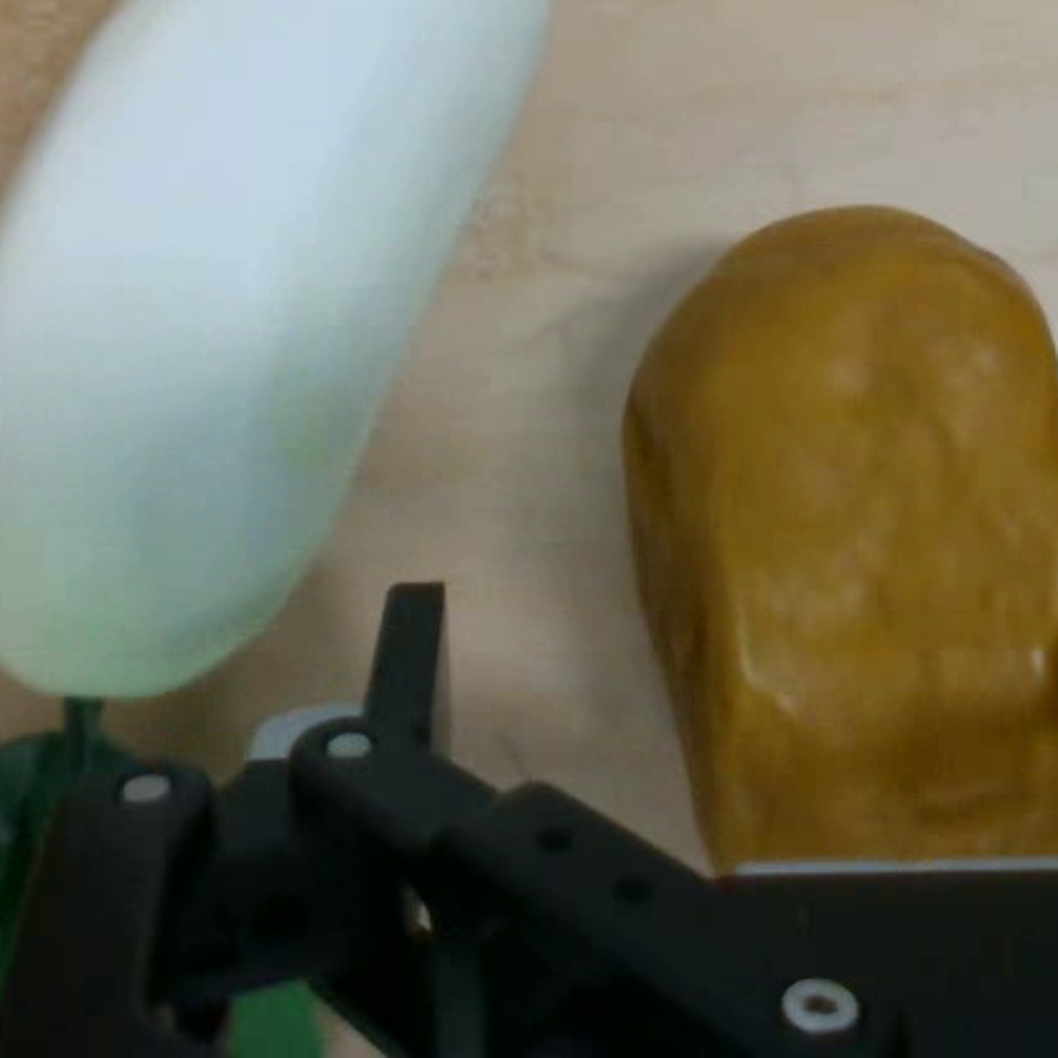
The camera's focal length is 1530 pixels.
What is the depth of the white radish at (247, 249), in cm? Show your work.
Real size ≈ 5.4 cm
Edge pixels: (32, 153), (417, 326)
Size in the image = √((417 - 32)² + (326 - 153)²) = 422 px
Depth = focal length · real size / size in the image = 1530 · 5.4 / 422 = 19.6 cm
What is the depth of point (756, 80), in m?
0.24
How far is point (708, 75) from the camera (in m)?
0.24
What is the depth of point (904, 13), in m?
0.24
